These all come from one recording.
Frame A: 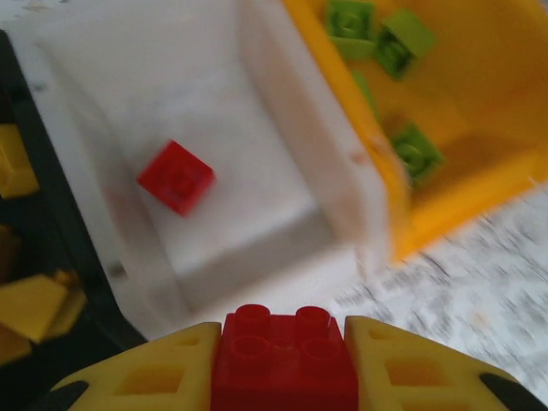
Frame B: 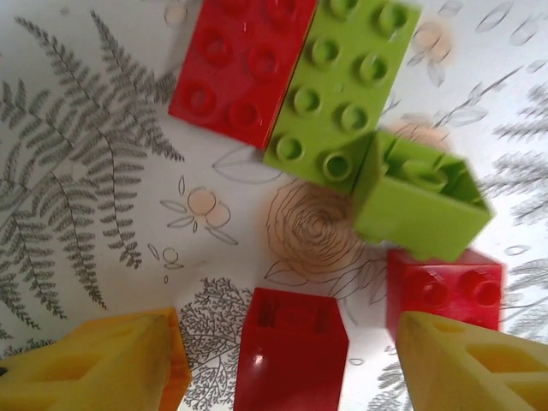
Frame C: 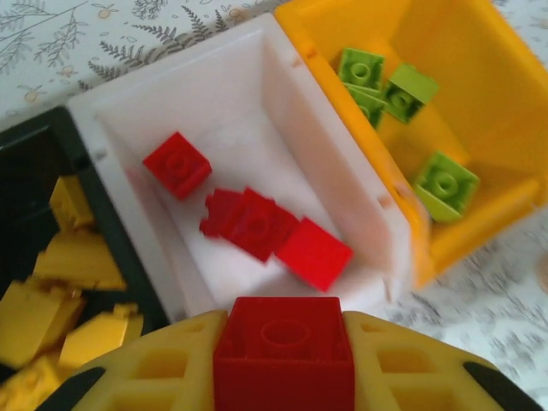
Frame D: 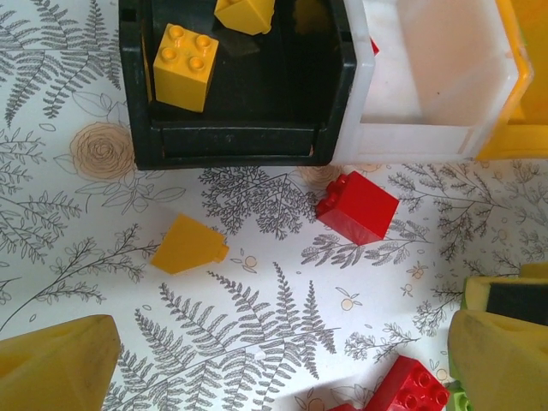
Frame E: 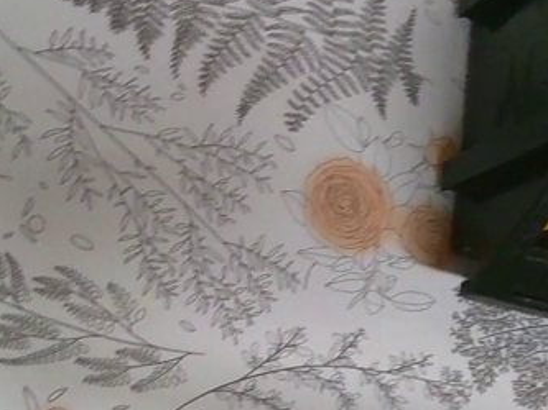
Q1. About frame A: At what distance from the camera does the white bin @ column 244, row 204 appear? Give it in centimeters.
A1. 23.1

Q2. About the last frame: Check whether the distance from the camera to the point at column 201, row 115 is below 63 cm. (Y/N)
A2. Y

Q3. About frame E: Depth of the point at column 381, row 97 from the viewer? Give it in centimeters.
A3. 28.7

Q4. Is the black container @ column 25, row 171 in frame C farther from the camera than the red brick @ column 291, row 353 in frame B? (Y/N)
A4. Y

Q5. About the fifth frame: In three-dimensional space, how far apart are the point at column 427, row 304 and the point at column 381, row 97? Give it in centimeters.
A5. 9.3

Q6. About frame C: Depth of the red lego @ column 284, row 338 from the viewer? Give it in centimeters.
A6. 8.0

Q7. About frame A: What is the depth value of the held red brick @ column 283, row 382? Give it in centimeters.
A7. 6.7

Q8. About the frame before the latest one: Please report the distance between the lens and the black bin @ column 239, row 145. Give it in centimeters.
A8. 19.7

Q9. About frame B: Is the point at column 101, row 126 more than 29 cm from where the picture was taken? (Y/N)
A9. N

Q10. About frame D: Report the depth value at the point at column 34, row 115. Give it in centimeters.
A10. 20.4

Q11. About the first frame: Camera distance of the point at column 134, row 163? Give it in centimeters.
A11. 23.2

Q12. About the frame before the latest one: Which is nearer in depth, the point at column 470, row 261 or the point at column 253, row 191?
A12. point at column 253, row 191

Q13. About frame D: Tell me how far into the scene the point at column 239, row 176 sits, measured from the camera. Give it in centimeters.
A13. 23.2

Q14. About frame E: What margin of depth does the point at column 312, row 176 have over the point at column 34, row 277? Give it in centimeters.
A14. 5.0

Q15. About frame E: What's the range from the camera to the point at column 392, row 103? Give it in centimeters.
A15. 28.8

